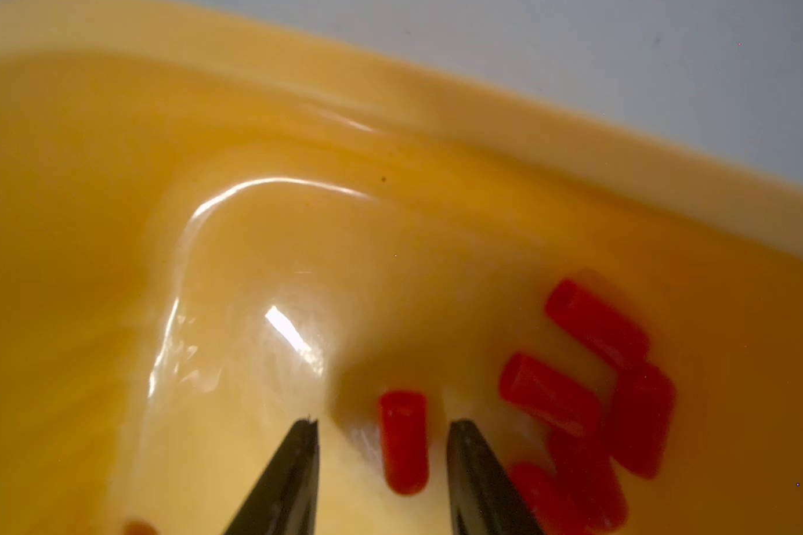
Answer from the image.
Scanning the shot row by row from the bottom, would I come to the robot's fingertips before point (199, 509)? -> No.
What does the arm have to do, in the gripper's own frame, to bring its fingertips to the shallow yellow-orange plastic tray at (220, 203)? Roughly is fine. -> It's 0.04 meters left, 0.05 meters up and 0.03 meters forward.
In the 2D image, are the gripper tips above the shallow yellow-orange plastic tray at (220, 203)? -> No.
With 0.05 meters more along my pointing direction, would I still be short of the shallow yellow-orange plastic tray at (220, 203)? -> no
